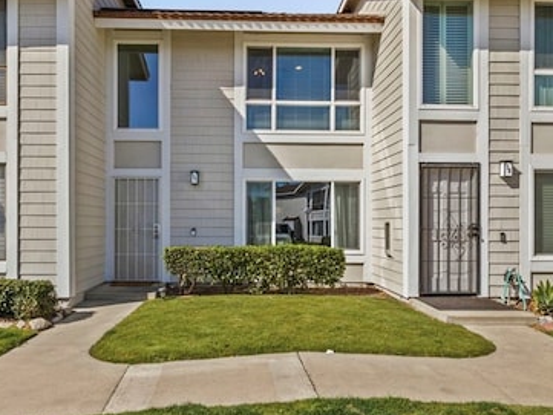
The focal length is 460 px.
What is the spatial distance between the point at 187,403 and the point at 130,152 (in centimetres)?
727

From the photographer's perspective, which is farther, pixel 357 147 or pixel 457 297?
pixel 357 147

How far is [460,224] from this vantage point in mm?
9075

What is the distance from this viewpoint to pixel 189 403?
153 inches

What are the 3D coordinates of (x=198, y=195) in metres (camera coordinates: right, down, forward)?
(-1.75, -0.27, 10.19)

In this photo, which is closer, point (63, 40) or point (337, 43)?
point (63, 40)

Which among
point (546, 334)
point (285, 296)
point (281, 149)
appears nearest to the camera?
point (546, 334)

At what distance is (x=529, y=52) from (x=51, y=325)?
9.69m

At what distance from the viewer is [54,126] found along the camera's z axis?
25.9ft

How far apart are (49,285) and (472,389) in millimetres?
6070

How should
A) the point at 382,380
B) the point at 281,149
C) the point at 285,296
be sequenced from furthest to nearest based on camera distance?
the point at 281,149 > the point at 285,296 > the point at 382,380

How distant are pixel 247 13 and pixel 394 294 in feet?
21.8

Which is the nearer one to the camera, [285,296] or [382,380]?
[382,380]

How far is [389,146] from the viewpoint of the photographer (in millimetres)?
9477

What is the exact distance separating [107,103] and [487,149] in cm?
777

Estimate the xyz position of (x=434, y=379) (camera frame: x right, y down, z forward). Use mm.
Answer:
(1580, 1739, 4806)

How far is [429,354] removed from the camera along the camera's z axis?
18.5 ft

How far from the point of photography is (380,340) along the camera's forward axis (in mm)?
5979

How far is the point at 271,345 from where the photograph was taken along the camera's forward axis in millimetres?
5637

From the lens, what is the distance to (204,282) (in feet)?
31.1

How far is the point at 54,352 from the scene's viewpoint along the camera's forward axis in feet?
17.8

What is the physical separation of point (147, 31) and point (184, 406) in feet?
28.3

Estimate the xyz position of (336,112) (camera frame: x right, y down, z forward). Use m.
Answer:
(1.31, -2.13, 10.63)
